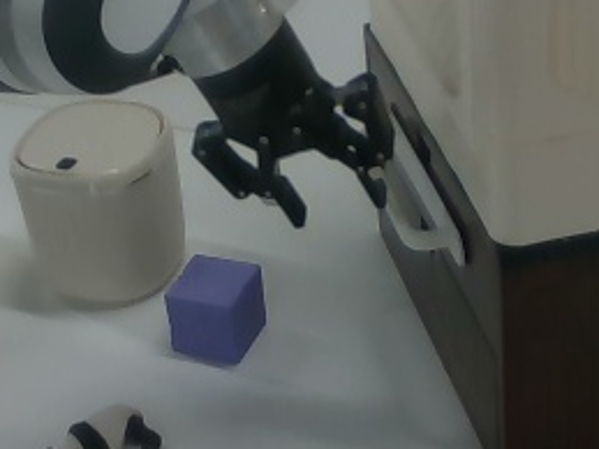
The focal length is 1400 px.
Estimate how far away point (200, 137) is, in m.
0.98
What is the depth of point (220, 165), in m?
0.99
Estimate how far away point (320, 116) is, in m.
0.94
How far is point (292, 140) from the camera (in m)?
0.96
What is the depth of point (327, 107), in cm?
93.5
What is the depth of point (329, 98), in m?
0.93
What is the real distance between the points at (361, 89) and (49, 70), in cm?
24.1
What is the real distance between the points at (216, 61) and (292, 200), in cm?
17.7
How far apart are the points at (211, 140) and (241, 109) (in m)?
0.07
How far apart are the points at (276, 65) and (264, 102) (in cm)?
2.6
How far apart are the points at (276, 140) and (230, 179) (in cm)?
5.3
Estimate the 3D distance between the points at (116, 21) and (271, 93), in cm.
16.2
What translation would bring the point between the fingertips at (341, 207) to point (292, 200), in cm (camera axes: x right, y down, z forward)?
-3.5, -0.5, 0.1
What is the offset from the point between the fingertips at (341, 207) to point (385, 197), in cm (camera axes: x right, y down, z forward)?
2.9, -0.6, -2.4
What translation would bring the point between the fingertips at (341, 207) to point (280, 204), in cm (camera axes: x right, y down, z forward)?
-4.4, -0.2, -0.9
